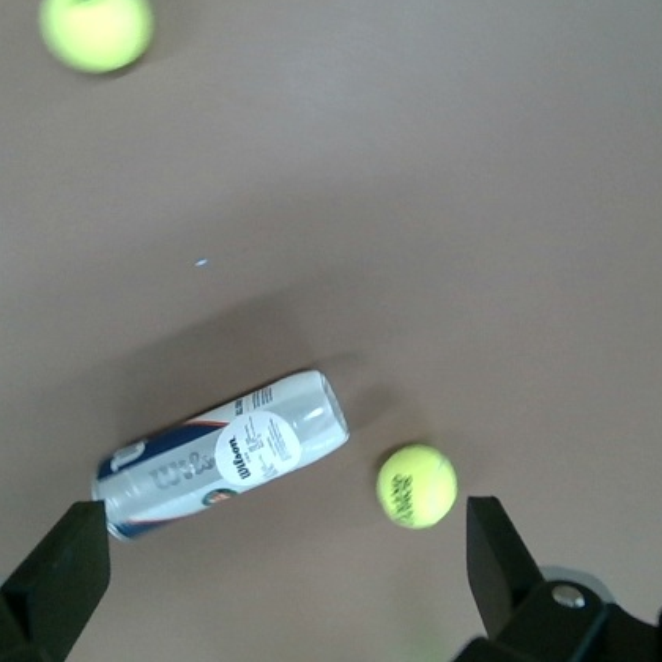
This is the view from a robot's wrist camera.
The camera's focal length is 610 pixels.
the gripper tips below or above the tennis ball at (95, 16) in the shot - below
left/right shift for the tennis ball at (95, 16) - 14.8 cm left
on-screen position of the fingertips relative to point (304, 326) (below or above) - below
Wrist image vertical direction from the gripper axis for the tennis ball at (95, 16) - up
